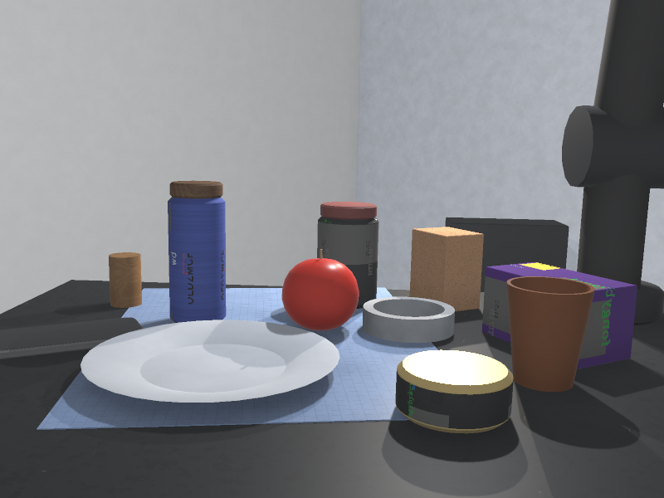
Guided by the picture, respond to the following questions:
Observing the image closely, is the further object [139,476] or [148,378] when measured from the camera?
[148,378]

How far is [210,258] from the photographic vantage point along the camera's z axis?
0.689 m

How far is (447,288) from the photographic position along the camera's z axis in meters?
0.779

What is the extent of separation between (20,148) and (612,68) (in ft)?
8.270

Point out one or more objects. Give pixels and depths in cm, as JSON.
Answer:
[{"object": "cup", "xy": [547, 329], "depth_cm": 52.8}, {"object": "cylinder", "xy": [125, 280], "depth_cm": 77.0}, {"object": "can", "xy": [454, 391], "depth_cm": 45.1}]

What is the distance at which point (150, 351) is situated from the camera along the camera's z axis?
599mm

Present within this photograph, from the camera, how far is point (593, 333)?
1.963 ft

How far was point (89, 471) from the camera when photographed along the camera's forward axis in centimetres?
39.9

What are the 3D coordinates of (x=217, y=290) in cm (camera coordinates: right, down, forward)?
(-12.1, 4.3, 70.2)

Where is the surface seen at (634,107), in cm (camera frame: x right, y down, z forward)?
(32.9, -15.4, 72.1)

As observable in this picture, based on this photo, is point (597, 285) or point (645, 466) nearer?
point (645, 466)

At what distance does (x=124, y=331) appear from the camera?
0.653 m

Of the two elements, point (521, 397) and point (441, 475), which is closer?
point (441, 475)

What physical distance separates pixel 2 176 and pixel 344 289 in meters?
2.410

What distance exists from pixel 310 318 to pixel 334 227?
142 millimetres

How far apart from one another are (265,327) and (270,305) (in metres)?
0.143

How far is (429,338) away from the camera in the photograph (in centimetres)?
66.5

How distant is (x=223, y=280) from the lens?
0.710 metres
